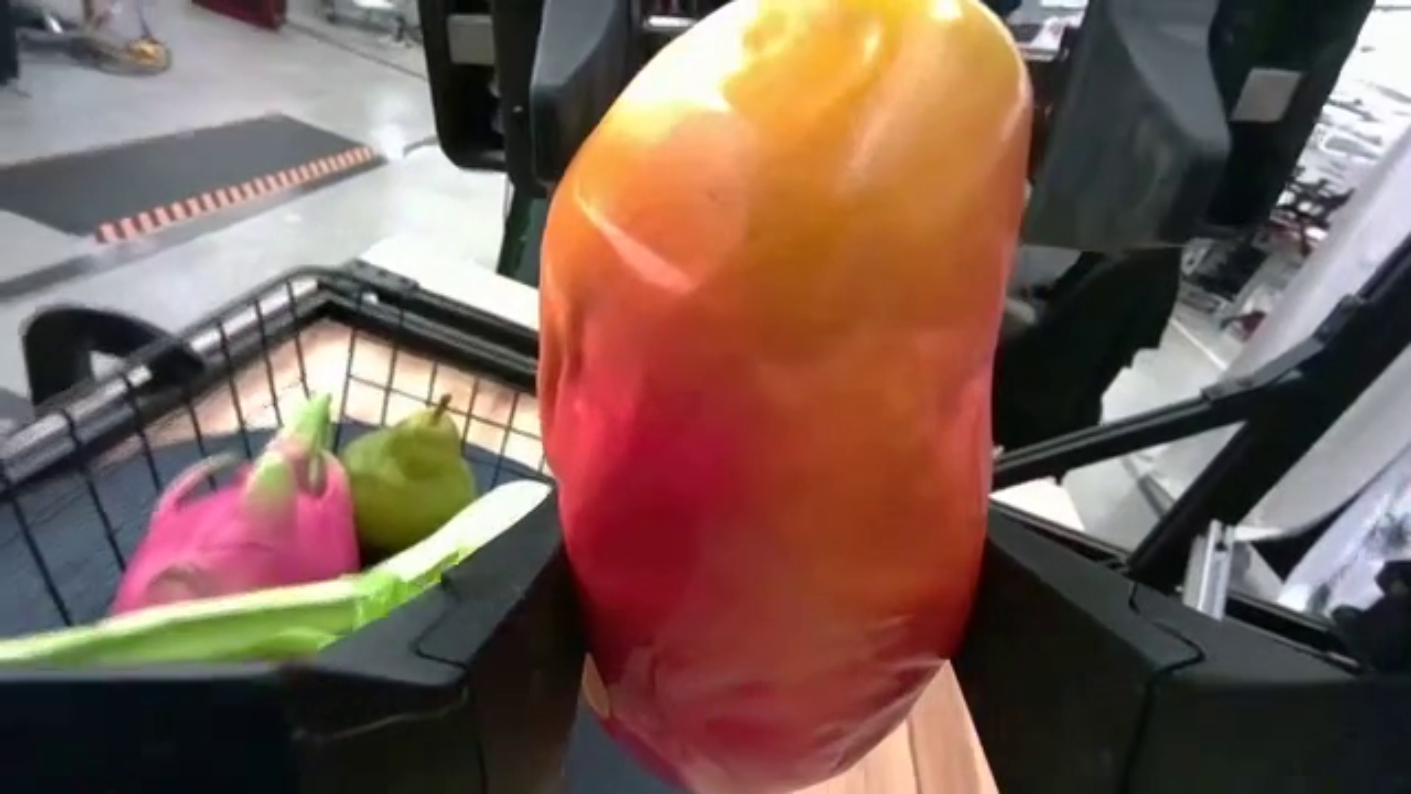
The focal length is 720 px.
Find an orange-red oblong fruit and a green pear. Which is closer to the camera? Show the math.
Orange-red oblong fruit: at (785, 210), depth ≈ 6.7 cm
Green pear: at (408, 470), depth ≈ 37.4 cm
Depths: 6.7 < 37.4
Answer: orange-red oblong fruit
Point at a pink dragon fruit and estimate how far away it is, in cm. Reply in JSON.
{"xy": [256, 537], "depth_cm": 28.6}
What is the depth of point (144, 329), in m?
0.434
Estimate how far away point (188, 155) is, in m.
2.618
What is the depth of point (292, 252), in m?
2.308
